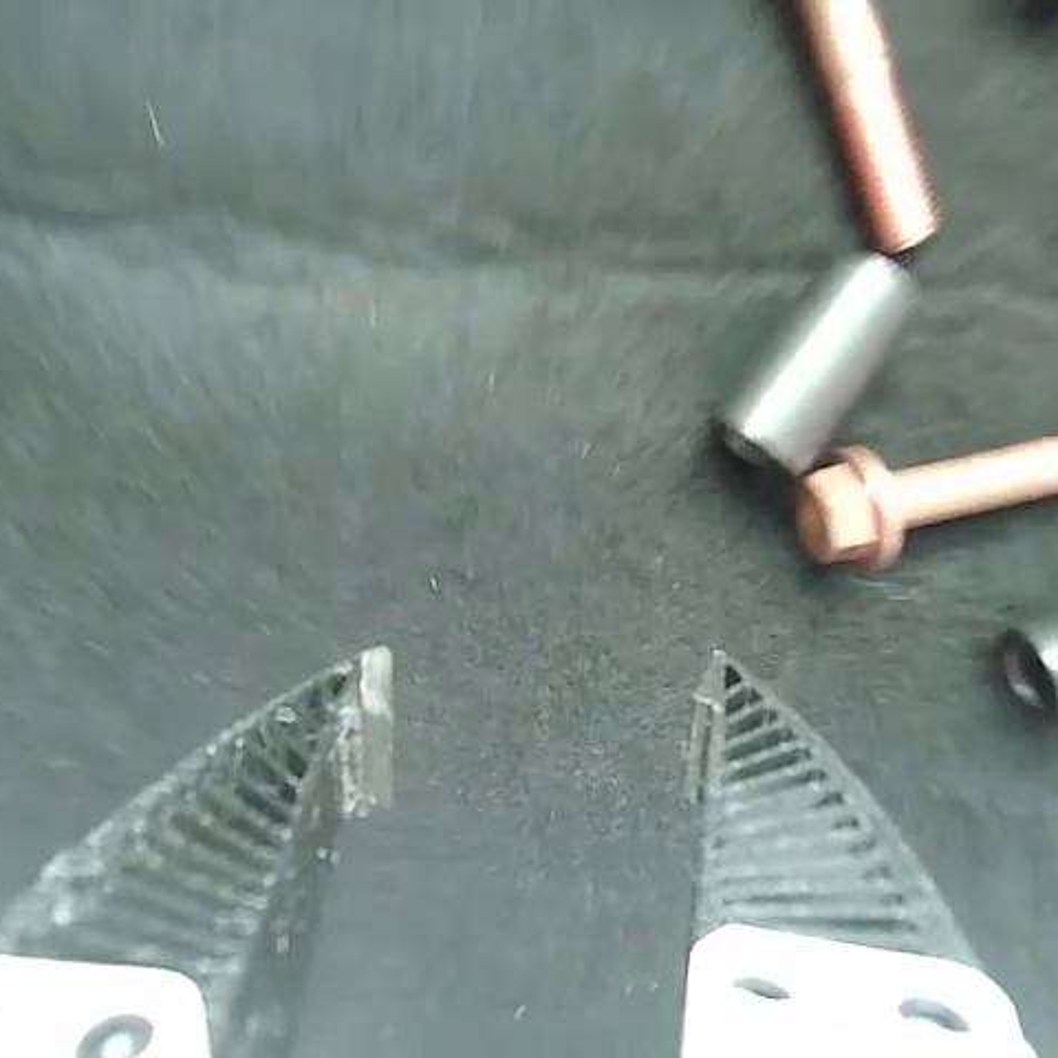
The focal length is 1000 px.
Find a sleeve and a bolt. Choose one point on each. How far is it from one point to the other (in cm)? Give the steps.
Sleeve: pixel (821, 364), depth ≈ 14.7 cm
Bolt: pixel (997, 483), depth ≈ 15.4 cm
Difference in the image plane ≈ 3.4 cm
Depth difference = 15.4 − 14.7 = 0.7 cm
Straight-line distance = √(difference in the image plane² + depth difference²) = √(3.4² + 0.7²) = 3.5 cm
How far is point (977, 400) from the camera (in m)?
0.16
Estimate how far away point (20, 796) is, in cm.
16.7
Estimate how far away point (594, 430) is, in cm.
16.2
